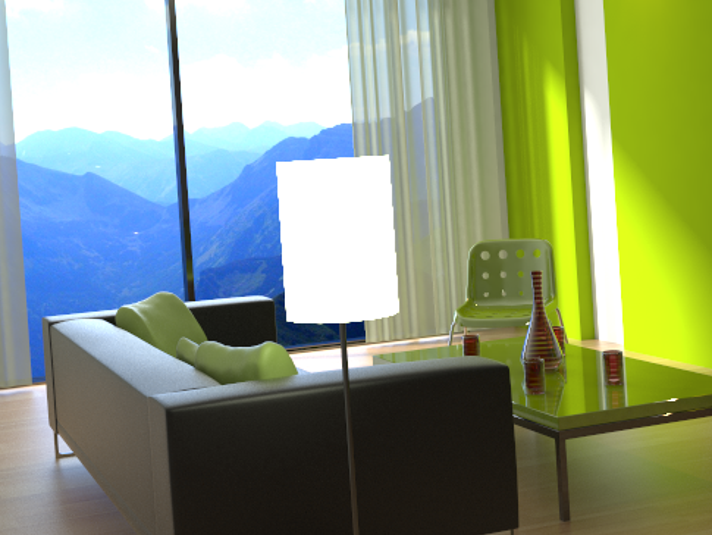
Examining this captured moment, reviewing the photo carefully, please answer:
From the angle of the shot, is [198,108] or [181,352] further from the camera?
[198,108]

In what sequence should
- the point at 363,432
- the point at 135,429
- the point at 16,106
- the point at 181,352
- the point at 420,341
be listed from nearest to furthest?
1. the point at 363,432
2. the point at 135,429
3. the point at 181,352
4. the point at 420,341
5. the point at 16,106

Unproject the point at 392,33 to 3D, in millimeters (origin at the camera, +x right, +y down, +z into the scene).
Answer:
(240, -1532, 8437)

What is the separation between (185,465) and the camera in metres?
3.44

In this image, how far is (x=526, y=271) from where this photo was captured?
675 cm

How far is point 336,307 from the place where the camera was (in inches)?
125

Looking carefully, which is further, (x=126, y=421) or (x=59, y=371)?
(x=59, y=371)

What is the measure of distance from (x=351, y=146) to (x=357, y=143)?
19.8 ft

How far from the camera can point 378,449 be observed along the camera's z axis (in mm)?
3626

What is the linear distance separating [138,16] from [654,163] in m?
8.28

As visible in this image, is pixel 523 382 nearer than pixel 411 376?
No

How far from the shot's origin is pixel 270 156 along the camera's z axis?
47.4ft

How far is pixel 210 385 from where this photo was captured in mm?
3751

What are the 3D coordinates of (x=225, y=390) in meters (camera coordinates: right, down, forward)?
(-0.36, 0.33, 3.59)

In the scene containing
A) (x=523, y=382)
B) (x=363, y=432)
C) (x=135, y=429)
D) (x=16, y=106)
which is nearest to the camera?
(x=363, y=432)

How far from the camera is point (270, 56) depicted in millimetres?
14366

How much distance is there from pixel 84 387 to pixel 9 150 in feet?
10.5

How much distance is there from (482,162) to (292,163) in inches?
222

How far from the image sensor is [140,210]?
1425cm

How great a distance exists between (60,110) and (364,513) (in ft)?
36.1

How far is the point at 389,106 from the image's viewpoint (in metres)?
8.42

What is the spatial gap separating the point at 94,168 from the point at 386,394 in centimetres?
1093

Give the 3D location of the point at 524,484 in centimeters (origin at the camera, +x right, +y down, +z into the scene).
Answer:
(62, 79, 485)
